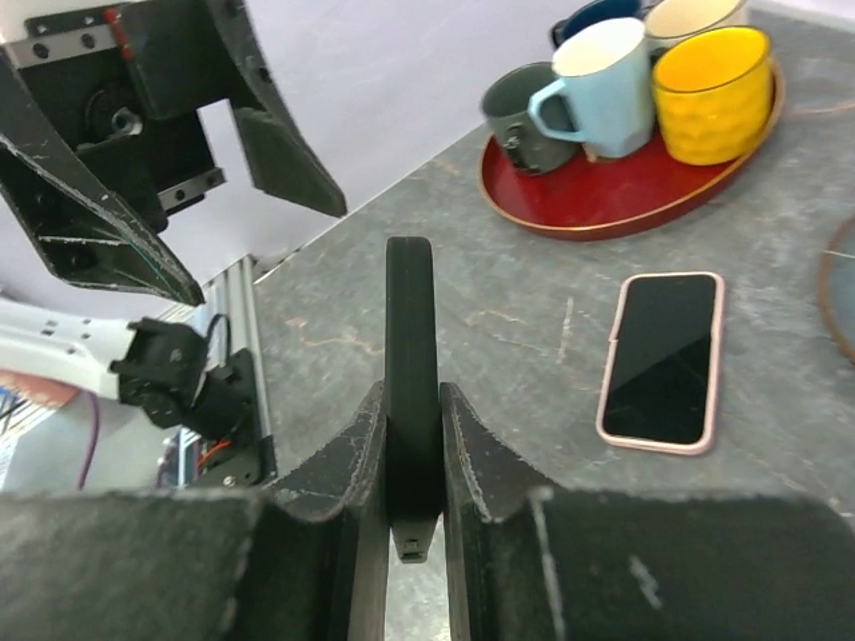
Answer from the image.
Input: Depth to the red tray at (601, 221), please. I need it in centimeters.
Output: 50.4 centimeters
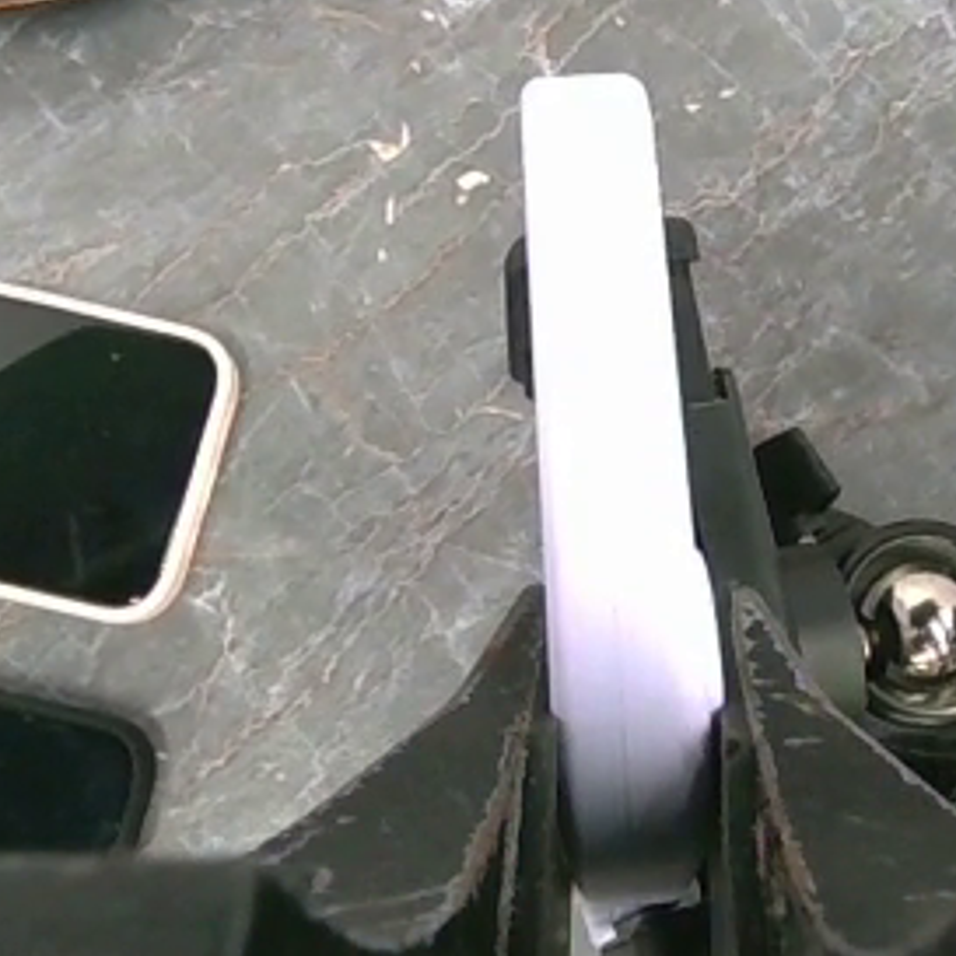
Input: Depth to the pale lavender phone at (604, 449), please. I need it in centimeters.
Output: 11.3 centimeters
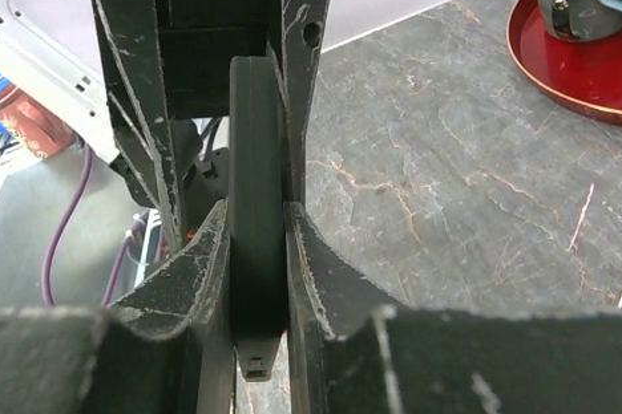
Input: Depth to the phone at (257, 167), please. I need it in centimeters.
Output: 11.9 centimeters
